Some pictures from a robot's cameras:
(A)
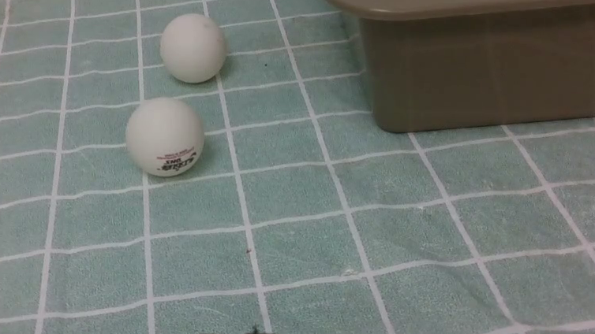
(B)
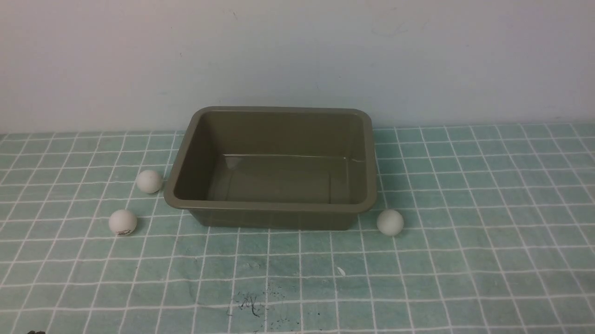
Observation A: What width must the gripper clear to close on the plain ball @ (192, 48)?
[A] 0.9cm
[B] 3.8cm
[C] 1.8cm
B
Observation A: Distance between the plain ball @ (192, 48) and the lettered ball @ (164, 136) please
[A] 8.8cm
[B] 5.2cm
A
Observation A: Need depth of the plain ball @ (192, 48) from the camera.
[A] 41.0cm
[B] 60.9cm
A
